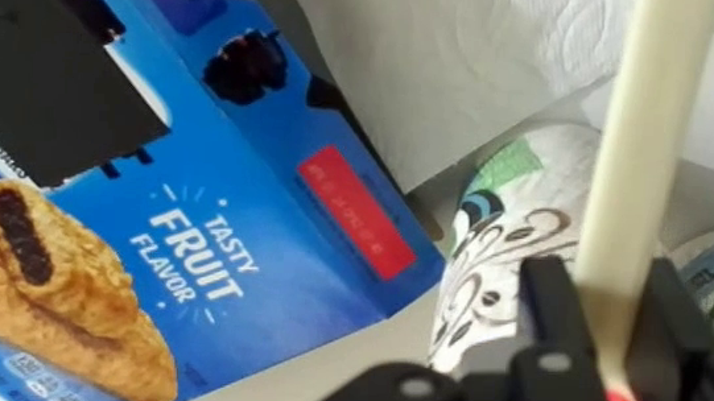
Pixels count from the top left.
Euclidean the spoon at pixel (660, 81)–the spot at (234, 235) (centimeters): 18.7
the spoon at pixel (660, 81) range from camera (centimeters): 13.5
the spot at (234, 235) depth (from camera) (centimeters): 30.2
